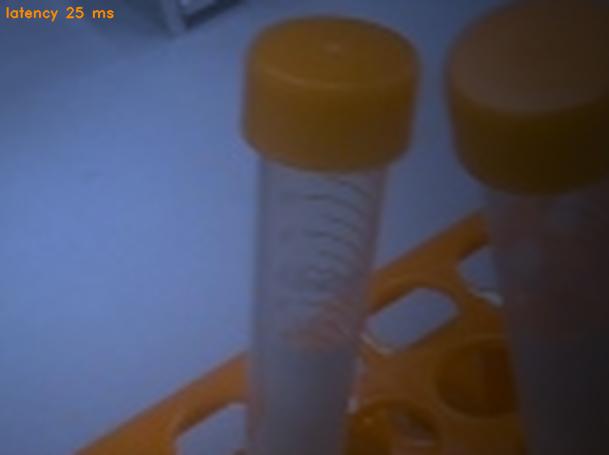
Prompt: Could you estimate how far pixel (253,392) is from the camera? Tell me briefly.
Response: 15.1 centimetres.

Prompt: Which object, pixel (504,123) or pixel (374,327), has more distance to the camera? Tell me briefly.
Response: Looks like pixel (374,327).

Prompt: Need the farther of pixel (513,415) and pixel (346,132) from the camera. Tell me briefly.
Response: It would be pixel (513,415).

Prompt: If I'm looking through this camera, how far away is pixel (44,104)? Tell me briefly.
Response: I'd say 40.3 centimetres.

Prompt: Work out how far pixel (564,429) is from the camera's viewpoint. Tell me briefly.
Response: Around 15.1 centimetres.

